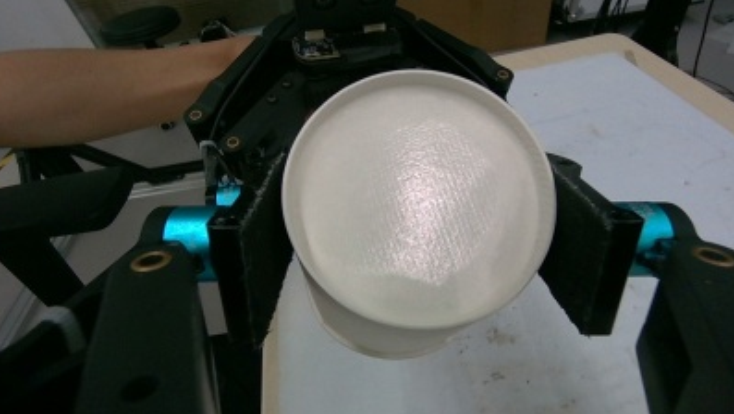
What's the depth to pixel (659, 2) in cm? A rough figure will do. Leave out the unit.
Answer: 116
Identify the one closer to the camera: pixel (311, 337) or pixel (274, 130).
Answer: pixel (274, 130)
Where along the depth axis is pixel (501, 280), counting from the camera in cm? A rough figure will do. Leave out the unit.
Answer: 9
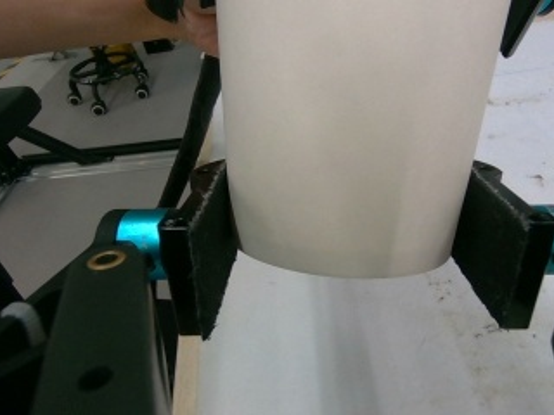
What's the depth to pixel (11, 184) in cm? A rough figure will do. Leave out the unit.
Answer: 156
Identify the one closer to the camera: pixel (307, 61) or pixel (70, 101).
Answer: pixel (307, 61)
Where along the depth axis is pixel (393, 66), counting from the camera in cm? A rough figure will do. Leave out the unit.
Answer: 7
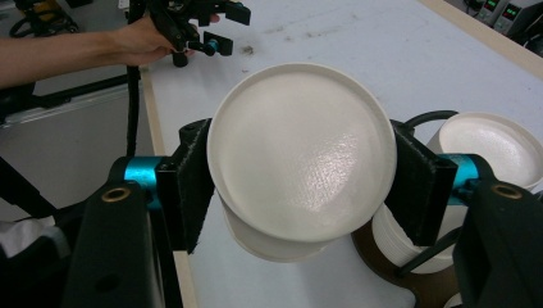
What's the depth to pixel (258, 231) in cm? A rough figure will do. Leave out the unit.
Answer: 9
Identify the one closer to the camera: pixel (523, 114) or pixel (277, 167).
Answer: pixel (277, 167)
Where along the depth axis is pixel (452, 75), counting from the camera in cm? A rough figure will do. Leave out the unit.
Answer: 40
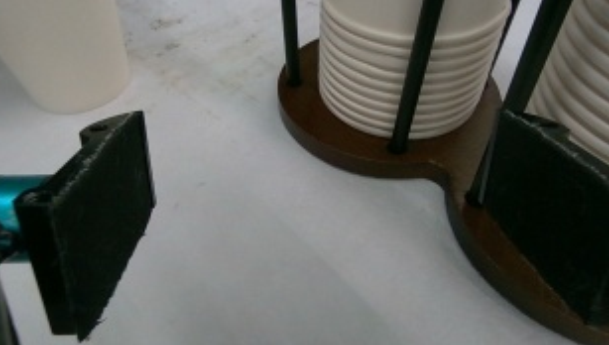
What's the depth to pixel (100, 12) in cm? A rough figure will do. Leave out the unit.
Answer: 20
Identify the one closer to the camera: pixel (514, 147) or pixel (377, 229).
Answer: pixel (514, 147)
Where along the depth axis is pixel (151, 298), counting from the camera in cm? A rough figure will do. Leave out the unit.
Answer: 15
